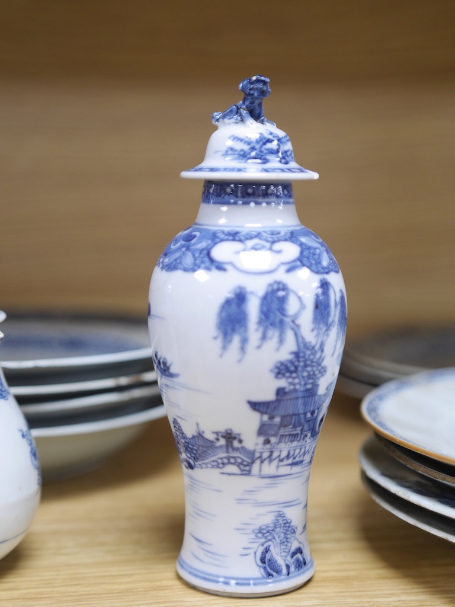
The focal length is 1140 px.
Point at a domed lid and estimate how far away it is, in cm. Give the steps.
Position in the image: (249, 143)
Edges: (241, 82), (261, 181)
Size in the image = sqrt((261 - 241)**2 + (181 - 82)**2) = 101 px
Actual size ~ 5.4 cm
Distance = focal length * actual size / size in the image = 1140 * 5.4 / 101 = 61.0 cm
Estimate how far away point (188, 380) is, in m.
0.605
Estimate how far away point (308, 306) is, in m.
0.596
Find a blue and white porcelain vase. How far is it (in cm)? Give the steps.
Position in the image: (247, 356)
Edges: (247, 593), (250, 79)
Size in the image = sqrt((250 - 247)**2 + (593 - 79)**2) = 514 px
Actual size ~ 27.5 cm
Distance = focal length * actual size / size in the image = 1140 * 27.5 / 514 = 61.0 cm
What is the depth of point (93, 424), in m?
0.734
